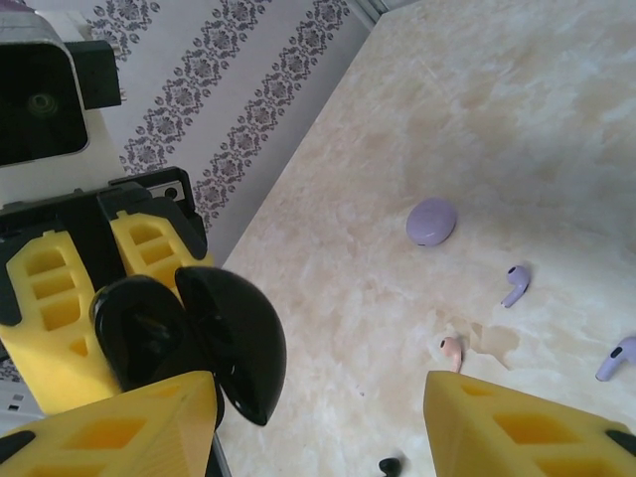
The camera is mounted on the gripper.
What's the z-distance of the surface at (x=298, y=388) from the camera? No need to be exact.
I'd estimate 17 inches.

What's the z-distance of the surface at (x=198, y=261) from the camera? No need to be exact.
I'd estimate 5 inches.

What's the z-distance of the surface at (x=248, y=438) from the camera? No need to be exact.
I'd estimate 17 inches.

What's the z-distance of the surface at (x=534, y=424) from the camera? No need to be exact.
I'd estimate 3 inches.

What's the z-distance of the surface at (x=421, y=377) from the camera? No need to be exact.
I'd estimate 13 inches.

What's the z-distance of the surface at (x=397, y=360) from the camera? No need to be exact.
I'd estimate 14 inches.

